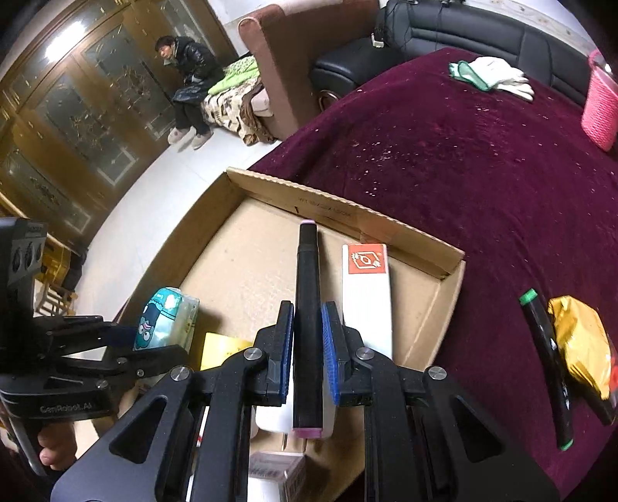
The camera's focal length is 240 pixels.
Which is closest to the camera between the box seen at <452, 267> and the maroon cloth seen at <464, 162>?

the box

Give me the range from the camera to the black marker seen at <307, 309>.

122mm

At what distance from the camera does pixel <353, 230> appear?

165mm

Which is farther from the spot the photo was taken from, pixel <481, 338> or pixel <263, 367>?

pixel <481, 338>

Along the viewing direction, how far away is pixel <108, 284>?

1529mm

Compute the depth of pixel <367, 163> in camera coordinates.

216mm

